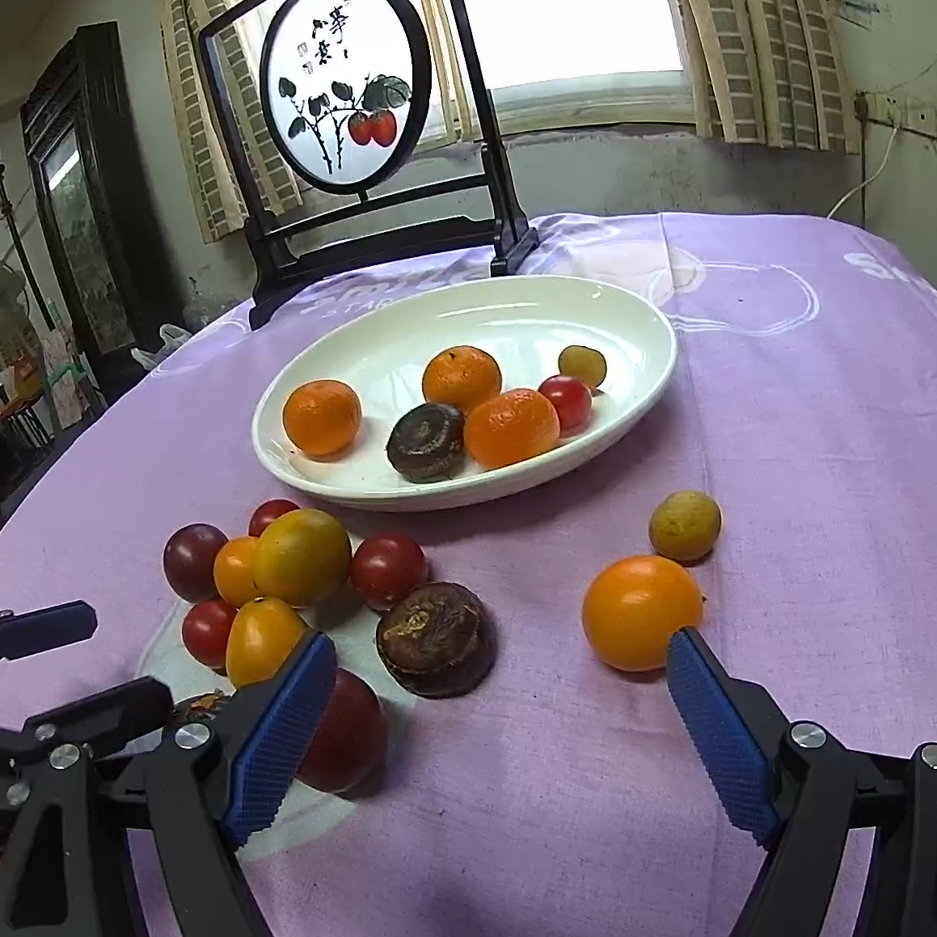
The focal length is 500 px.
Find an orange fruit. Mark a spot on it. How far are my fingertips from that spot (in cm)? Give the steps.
Where the fingertips would meet: at (507, 639), depth: about 12.9 cm
Orange fruit: at (637, 602), depth: about 14.2 cm
Ahead = object depth - fingertip depth = 14.2 - 12.9 = 1.3 cm
Right of the fingertips: about 3.9 cm
Down from the fingertips: about -0.7 cm
Straight-line distance = sqrt(ahead^2 + right^2 + down^2) = sqrt(1.3^2 + 3.9^2 + (-0.7)^2) = 4.2 cm
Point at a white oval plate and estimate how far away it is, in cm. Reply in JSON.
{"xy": [525, 322], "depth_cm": 35.0}
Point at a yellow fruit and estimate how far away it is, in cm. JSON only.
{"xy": [305, 551], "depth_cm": 17.3}
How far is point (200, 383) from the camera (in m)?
0.446
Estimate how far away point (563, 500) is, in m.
0.223
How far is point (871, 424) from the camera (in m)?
0.208
